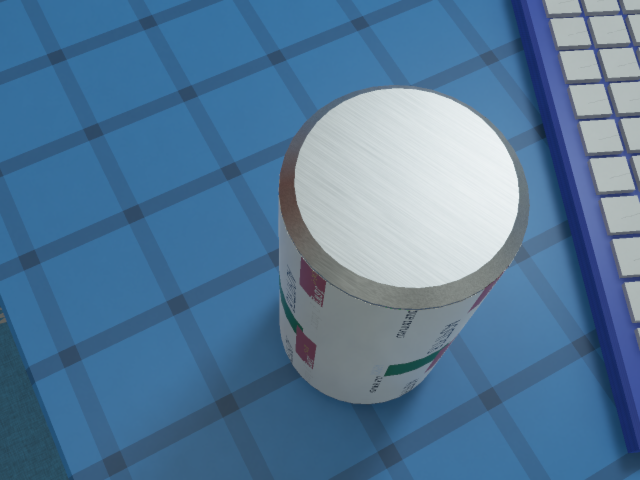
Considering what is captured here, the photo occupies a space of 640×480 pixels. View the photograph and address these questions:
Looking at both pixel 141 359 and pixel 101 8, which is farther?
pixel 101 8

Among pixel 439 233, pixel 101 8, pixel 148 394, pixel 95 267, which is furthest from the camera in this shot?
pixel 101 8

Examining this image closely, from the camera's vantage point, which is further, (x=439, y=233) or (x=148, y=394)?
(x=148, y=394)

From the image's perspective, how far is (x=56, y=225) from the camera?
314 millimetres

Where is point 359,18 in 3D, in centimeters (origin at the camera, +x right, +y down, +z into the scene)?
(1.9, -10.9, 36.7)

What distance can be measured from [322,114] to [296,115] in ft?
0.47

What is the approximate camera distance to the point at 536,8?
35.7cm

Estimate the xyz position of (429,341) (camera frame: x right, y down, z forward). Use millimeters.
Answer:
(31, 29, 214)

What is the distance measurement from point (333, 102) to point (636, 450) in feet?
0.59

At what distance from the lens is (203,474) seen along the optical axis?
0.28 metres

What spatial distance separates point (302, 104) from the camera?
345 mm

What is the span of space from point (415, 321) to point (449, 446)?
0.371ft

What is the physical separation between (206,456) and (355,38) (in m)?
0.21

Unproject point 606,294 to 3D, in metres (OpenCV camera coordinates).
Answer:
(0.115, 0.022, 0.298)

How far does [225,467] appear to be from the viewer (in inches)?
10.93

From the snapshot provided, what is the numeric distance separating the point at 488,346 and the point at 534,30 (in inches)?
6.06

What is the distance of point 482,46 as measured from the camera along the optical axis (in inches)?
14.30

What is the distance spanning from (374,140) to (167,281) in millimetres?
142

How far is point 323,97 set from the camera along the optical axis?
1.138 feet

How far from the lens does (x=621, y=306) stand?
29.6 centimetres

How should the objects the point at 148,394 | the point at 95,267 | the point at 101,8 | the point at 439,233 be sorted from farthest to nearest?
the point at 101,8, the point at 95,267, the point at 148,394, the point at 439,233

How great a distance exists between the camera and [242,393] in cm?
28.9
